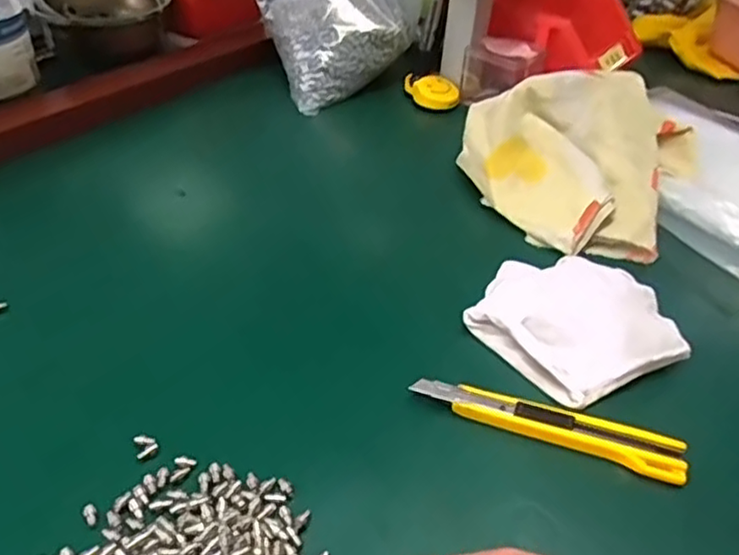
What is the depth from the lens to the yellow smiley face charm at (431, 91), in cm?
63.3
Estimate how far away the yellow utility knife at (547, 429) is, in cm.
33.7
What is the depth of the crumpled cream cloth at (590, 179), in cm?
48.6
